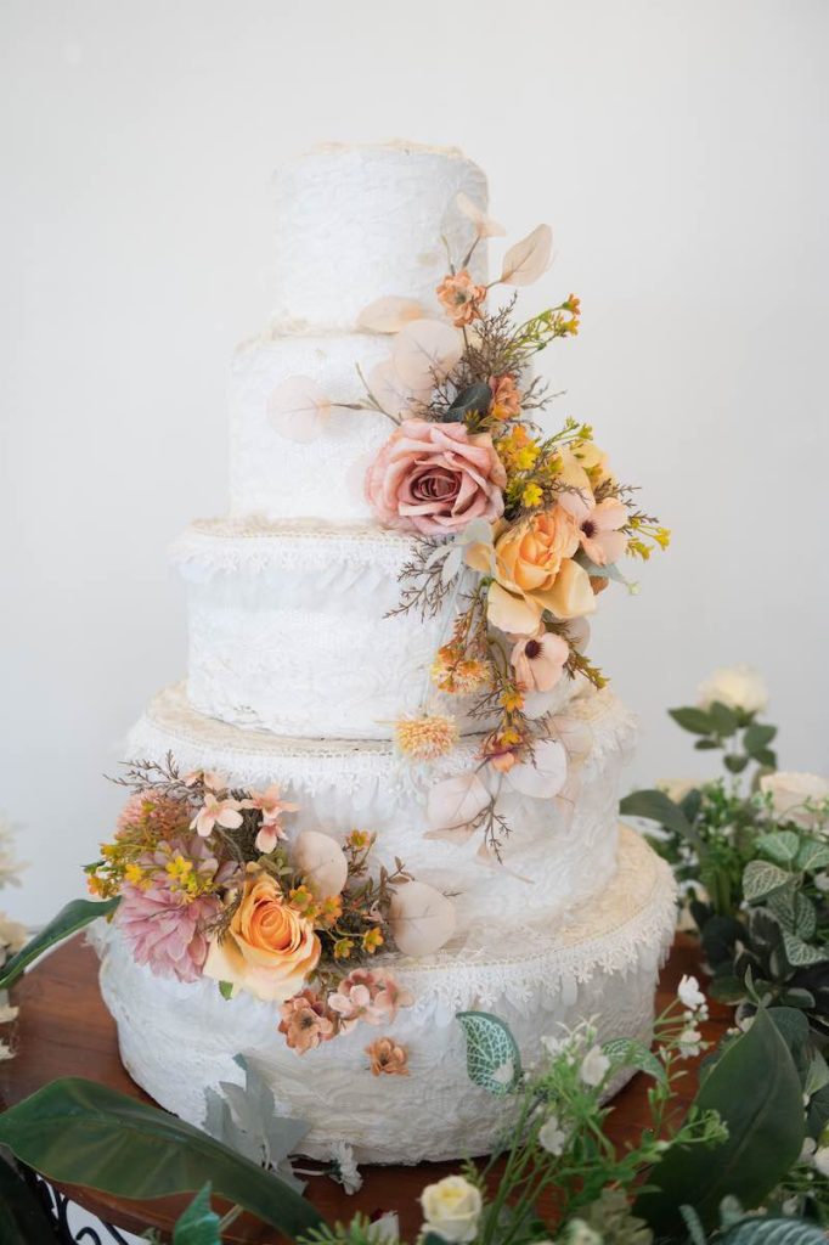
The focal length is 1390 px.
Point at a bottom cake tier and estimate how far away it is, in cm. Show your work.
Location: (427, 1031)
Opposite edges: (139, 1081), (657, 972)
Apparent size = √((657 - 139)² + (1081 - 972)²) = 529 px
Actual size ≈ 34.8 cm
Distance = focal length × actual size / apparent size = 1390 × 34.8 / 529 = 91.4 cm
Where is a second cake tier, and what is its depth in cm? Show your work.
Location: (400, 806)
Opposite edges: (131, 738), (616, 846)
Apparent size = √((616 - 131)² + (846 - 738)²) = 497 px
Actual size ≈ 33.5 cm
Distance = focal length × actual size / apparent size = 1390 × 33.5 / 497 = 93.7 cm
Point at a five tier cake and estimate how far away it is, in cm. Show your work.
Location: (393, 697)
Opposite edges: (370, 1160), (415, 152)
Apparent size = √((415 - 370)² + (1160 - 152)²) = 1009 px
Actual size ≈ 66.5 cm
Distance = focal length × actual size / apparent size = 1390 × 66.5 / 1009 = 91.6 cm
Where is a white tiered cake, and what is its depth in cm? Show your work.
Location: (348, 697)
Opposite edges: (310, 159), (429, 1153)
Apparent size = √((429 - 310)² + (1153 - 159)²) = 1001 px
Actual size ≈ 67.6 cm
Distance = focal length × actual size / apparent size = 1390 × 67.6 / 1001 = 93.9 cm
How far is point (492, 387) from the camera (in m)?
0.904
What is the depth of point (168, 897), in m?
0.863
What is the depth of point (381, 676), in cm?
92.9
